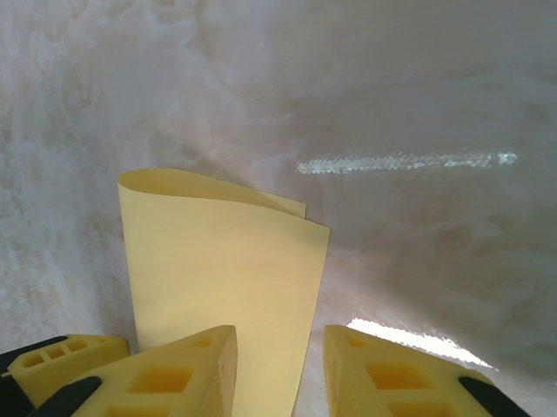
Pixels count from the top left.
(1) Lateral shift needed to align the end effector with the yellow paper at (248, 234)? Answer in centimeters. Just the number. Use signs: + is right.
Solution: -1.2
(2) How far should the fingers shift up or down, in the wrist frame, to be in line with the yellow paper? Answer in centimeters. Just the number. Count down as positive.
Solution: -1.0
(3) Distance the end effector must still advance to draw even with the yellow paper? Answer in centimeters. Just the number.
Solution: 4.2
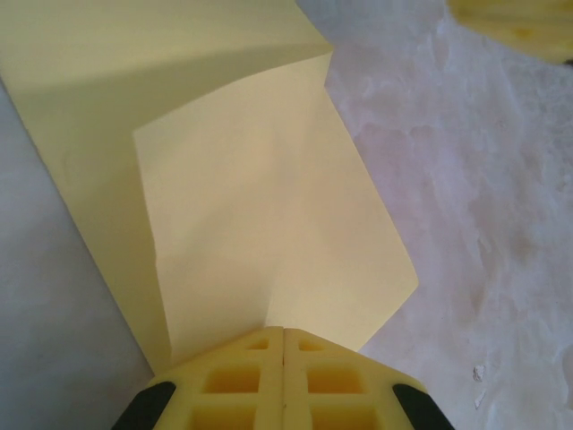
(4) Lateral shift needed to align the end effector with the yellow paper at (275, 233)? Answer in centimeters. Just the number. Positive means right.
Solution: -0.3
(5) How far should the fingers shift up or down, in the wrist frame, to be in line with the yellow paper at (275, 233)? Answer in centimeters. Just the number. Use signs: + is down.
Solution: -2.1
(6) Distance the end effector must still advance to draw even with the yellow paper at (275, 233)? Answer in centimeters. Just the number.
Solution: 2.4
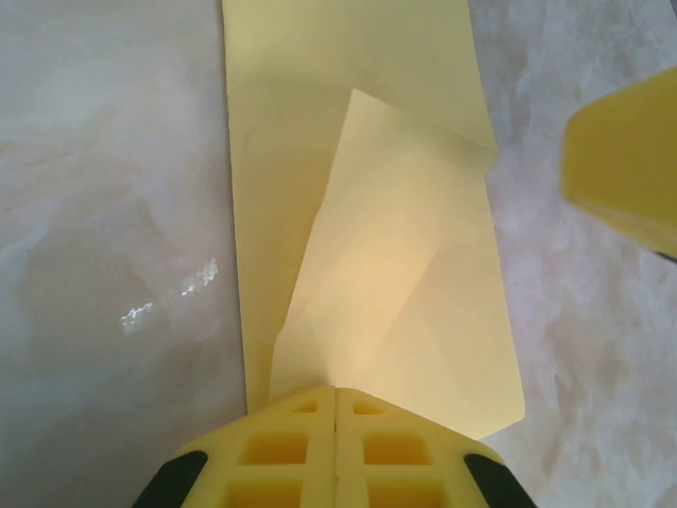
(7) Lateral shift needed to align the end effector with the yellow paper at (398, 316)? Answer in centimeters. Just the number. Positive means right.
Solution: 1.7
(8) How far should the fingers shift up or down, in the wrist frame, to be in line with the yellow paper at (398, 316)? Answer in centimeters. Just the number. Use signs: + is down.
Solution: -0.7
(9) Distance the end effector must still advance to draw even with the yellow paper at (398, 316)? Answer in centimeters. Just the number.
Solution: 2.7
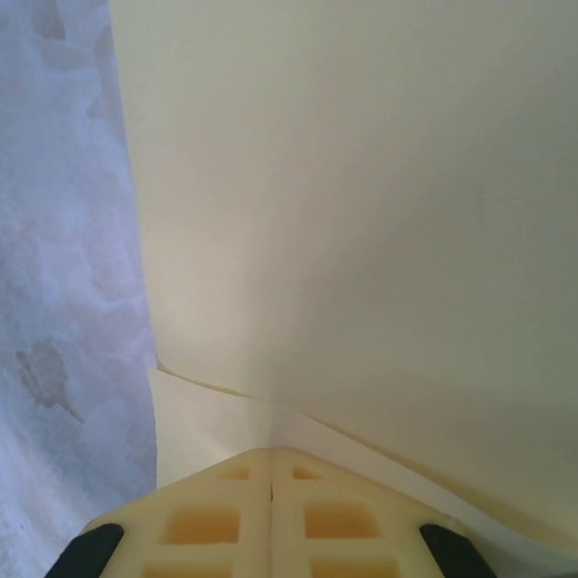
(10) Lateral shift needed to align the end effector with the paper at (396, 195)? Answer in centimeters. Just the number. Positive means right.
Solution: 1.6
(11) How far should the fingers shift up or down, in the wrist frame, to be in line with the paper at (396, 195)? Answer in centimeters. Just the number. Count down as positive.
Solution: -5.7
